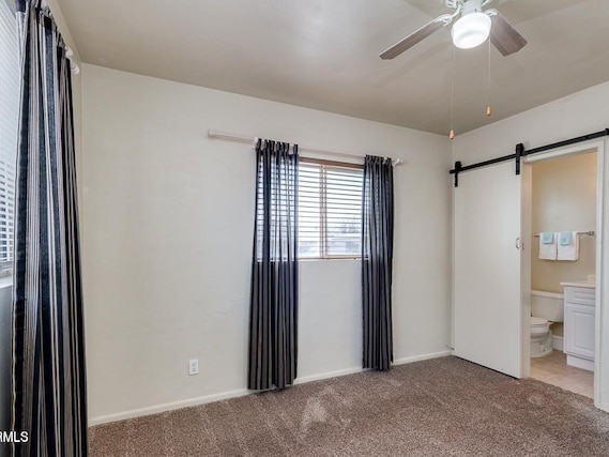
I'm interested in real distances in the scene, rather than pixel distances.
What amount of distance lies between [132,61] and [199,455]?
2644 mm

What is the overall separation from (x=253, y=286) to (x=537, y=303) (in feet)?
12.3

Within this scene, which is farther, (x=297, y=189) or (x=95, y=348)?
(x=297, y=189)

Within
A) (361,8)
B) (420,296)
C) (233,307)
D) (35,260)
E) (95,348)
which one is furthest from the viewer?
(420,296)

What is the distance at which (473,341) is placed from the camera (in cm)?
355

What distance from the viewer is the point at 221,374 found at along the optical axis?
8.60 ft

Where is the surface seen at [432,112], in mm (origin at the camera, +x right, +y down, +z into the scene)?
(1239, -1121, 3156)

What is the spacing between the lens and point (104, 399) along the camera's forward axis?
7.36 feet

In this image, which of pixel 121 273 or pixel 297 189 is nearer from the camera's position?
pixel 121 273

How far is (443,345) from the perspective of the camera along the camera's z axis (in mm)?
3767

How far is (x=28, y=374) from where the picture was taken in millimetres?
1091

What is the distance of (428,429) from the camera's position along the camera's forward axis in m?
2.26

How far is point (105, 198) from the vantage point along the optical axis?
7.45 feet

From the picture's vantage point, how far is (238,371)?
8.80ft

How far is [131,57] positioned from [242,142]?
3.20 ft

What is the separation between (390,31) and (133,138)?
1913 millimetres

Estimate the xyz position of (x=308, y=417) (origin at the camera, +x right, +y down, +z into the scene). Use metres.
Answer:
(0.03, 1.40, 2.37)

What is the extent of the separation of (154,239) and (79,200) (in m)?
0.55

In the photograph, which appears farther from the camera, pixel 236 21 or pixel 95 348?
pixel 95 348

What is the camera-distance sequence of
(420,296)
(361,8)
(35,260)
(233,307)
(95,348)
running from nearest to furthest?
(35,260) → (361,8) → (95,348) → (233,307) → (420,296)

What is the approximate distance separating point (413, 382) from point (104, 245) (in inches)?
113

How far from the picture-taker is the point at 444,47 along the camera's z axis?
6.90 feet

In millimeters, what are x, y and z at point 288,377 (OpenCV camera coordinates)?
(-147, 1306, 2807)
